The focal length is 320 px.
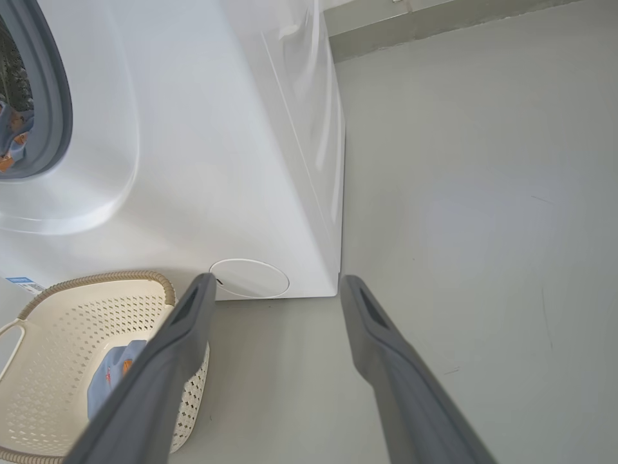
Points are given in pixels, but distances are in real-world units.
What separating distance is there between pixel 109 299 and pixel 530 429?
552mm

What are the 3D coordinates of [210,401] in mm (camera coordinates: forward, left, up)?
(412, 132, -231)

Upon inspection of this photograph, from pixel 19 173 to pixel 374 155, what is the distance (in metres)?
0.554

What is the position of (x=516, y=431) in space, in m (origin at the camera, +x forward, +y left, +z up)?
(0.321, -0.202, -0.194)

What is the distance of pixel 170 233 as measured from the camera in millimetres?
351

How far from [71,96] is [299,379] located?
396mm

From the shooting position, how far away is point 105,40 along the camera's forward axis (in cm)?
20.0

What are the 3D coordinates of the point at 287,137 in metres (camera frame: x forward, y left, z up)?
(0.264, 0.018, 0.080)

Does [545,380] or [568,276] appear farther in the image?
[568,276]

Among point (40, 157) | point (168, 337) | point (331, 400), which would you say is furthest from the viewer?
point (331, 400)

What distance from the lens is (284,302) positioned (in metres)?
0.476

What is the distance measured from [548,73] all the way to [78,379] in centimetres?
100.9

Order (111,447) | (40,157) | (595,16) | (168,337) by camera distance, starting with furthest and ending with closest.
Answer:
(595,16), (40,157), (168,337), (111,447)

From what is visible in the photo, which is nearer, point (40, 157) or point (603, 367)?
point (40, 157)

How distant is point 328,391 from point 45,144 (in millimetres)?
415

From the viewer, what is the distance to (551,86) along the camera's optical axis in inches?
23.59

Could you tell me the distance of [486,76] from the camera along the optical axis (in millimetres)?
668

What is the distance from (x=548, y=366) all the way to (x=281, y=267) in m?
0.302

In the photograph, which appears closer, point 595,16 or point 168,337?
point 168,337

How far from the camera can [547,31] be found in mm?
700

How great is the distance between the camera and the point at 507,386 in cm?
34.6

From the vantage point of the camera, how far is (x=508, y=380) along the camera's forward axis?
0.350m

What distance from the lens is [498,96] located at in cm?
62.3
